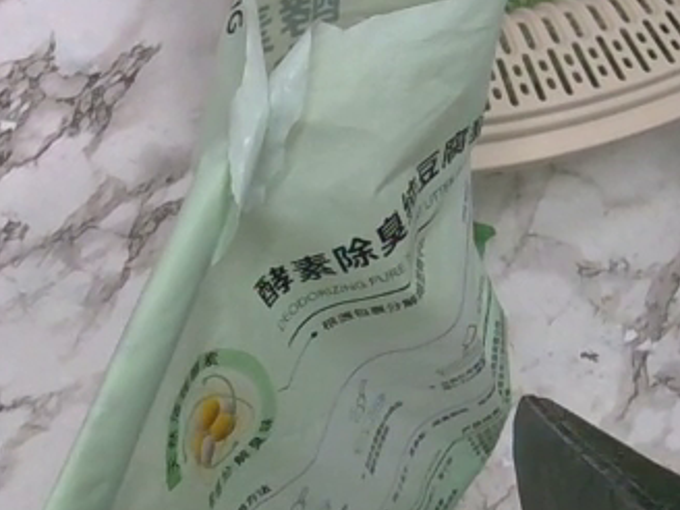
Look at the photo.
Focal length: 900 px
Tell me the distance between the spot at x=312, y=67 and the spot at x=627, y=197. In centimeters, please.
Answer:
31.3 cm
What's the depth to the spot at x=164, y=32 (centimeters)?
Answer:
49.7 cm
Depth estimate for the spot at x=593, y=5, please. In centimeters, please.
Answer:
43.7 cm
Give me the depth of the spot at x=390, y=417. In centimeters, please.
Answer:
32.6 cm
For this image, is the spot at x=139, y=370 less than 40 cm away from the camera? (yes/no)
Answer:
yes
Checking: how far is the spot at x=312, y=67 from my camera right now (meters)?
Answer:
0.239 m
